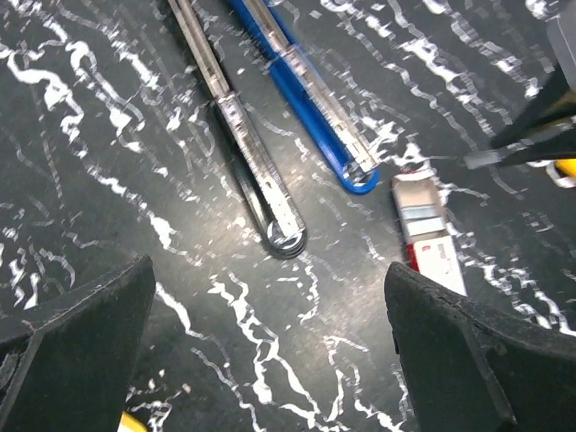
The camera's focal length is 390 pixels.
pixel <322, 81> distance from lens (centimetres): 36.2
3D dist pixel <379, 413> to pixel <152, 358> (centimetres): 20.2
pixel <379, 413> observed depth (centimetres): 34.2
